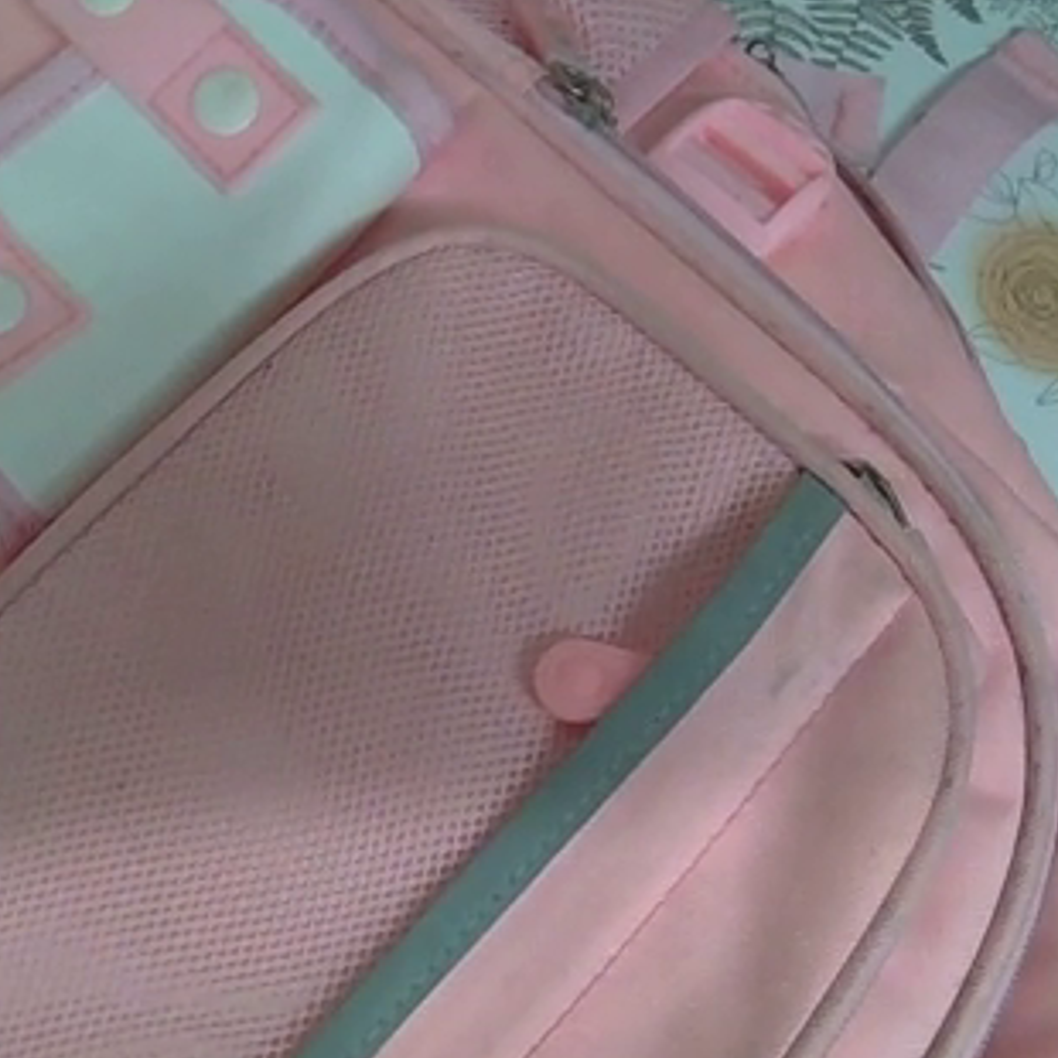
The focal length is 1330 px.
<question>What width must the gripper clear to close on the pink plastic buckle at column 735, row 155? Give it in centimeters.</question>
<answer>3.2 cm.</answer>
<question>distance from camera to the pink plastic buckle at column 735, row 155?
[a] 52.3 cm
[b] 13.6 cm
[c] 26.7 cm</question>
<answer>c</answer>
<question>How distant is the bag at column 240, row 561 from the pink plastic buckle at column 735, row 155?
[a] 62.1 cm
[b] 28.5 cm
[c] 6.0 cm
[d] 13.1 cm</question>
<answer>d</answer>
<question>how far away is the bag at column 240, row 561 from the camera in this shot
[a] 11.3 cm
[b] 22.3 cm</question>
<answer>b</answer>
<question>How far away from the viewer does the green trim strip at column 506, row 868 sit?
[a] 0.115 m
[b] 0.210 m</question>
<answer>b</answer>
